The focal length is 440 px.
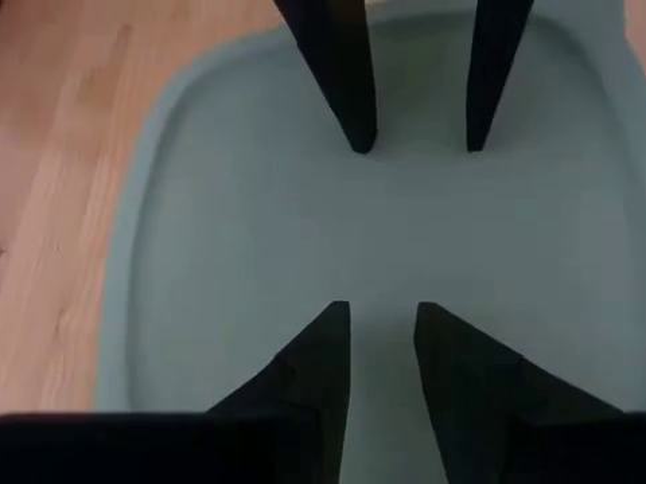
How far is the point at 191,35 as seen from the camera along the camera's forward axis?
0.268 metres

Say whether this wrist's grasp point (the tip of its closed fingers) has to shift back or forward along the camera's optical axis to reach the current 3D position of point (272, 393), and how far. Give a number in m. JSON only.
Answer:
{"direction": "back", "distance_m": 0.046}

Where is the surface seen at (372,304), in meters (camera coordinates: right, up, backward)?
(0.020, -0.025, -0.174)

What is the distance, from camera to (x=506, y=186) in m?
0.173

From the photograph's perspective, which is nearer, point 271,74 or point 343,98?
point 343,98

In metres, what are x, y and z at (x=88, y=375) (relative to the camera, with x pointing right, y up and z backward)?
(-0.110, -0.063, -0.209)

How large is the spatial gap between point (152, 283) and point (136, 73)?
0.461 ft

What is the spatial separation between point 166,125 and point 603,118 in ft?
0.686

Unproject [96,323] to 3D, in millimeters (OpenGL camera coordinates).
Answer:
(-111, -40, -218)

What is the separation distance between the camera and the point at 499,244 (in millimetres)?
167

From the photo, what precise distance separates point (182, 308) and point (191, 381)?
0.033 meters

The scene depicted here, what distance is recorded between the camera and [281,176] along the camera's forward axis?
0.207 meters

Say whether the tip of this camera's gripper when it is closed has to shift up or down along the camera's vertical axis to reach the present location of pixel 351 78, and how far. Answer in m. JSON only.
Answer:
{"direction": "up", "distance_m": 0.069}

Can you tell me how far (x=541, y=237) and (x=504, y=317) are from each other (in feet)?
0.114

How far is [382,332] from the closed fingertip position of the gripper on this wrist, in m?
0.063

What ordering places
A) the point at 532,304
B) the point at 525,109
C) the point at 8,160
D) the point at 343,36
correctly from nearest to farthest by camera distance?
the point at 343,36
the point at 532,304
the point at 525,109
the point at 8,160

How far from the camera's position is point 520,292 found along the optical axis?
159 mm

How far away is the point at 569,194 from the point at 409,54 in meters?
0.098

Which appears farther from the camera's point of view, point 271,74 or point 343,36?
point 271,74

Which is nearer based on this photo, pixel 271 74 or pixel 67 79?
pixel 271 74

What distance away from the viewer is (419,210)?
0.181 meters

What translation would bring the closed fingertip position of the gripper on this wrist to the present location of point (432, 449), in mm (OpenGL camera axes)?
(23, -54, -43)

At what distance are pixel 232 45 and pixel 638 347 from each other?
240 millimetres

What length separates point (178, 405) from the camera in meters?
0.185

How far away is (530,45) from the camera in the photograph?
189mm

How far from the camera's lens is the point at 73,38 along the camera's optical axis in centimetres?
29.9

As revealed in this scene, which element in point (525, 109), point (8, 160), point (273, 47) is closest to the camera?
point (525, 109)
